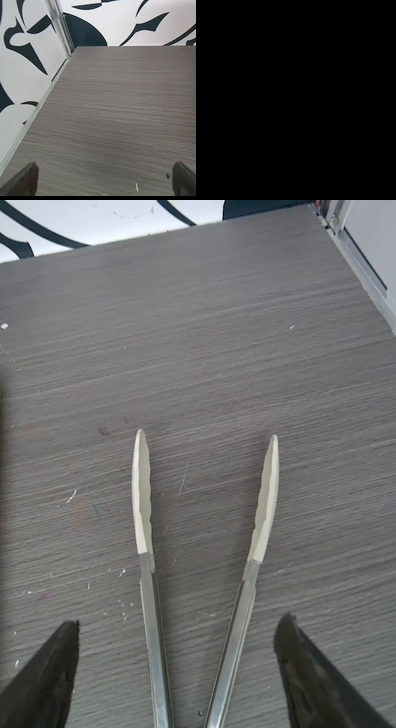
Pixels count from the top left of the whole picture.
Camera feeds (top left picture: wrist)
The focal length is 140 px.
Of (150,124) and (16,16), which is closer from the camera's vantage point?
(150,124)

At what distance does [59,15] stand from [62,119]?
338mm

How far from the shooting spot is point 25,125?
40.5 centimetres

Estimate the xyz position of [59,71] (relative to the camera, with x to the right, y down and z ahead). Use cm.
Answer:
(-14.7, -9.5, 53.2)

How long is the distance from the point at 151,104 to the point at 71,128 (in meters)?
0.184

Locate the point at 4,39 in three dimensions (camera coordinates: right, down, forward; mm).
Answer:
(-217, -128, 323)

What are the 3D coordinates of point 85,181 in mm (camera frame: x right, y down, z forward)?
(-19, 129, 235)

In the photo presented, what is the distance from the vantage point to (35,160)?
0.907 ft

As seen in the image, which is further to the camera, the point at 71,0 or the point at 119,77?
the point at 71,0

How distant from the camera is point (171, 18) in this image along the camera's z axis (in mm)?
394

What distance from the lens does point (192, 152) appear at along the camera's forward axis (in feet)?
0.746

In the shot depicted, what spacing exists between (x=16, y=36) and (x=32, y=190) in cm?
36.9

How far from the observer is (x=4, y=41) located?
0.325 meters

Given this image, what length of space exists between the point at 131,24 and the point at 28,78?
1.163ft

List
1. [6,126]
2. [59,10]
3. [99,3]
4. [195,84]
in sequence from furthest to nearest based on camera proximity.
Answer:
[59,10] → [99,3] → [6,126] → [195,84]

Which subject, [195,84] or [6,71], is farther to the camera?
[6,71]

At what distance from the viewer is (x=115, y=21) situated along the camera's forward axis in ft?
1.459

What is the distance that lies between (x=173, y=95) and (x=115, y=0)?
1.011ft

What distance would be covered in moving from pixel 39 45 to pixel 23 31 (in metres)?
0.063

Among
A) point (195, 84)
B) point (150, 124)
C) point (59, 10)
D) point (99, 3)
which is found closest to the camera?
point (150, 124)

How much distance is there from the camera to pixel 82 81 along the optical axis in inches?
15.56

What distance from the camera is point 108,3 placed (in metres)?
0.412

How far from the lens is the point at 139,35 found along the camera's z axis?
1.499ft
